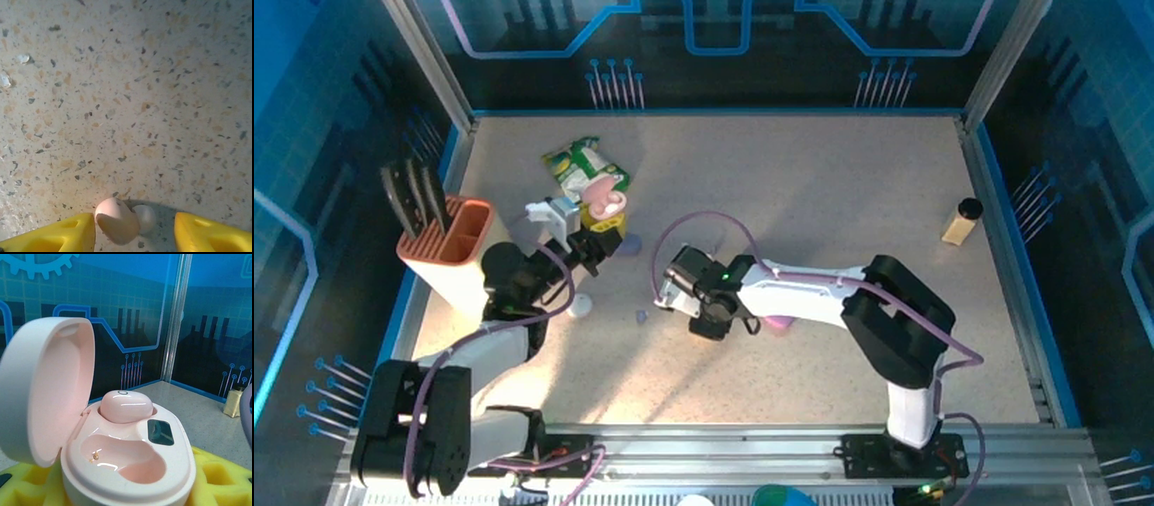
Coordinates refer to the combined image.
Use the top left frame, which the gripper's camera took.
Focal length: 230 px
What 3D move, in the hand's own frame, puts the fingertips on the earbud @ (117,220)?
Left 7mm / up 0mm / forward 2mm

